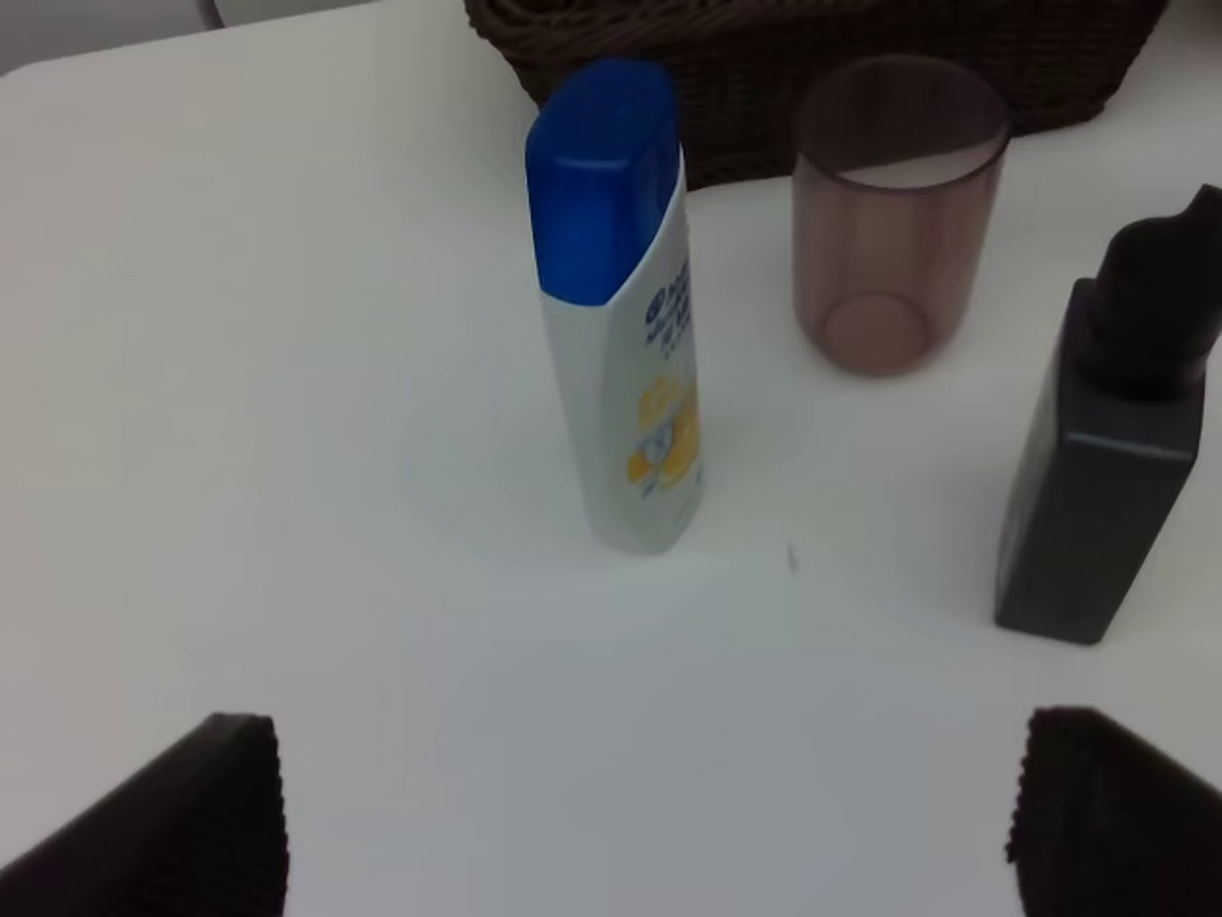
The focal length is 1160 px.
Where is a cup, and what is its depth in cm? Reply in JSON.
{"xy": [894, 211], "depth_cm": 37.0}
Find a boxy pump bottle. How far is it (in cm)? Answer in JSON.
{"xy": [1119, 459], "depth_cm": 29.5}
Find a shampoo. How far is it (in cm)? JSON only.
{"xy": [621, 316], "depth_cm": 31.1}
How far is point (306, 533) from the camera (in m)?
0.431
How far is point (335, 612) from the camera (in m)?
0.411
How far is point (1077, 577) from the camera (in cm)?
34.4
